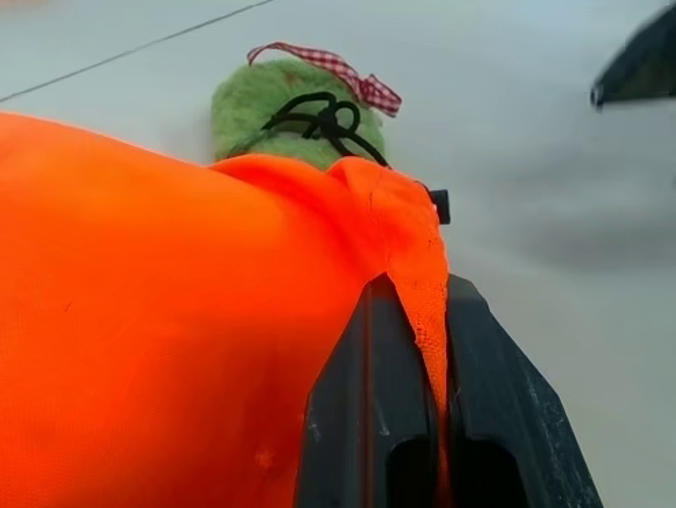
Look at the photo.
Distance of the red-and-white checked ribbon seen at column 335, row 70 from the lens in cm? It's about 20.1 cm away.
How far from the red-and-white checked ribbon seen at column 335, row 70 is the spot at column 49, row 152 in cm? roughly 10.6 cm
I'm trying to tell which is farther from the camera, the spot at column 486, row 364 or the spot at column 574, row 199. That would be the spot at column 574, row 199.
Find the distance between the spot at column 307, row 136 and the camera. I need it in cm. It's 18.3 cm away.
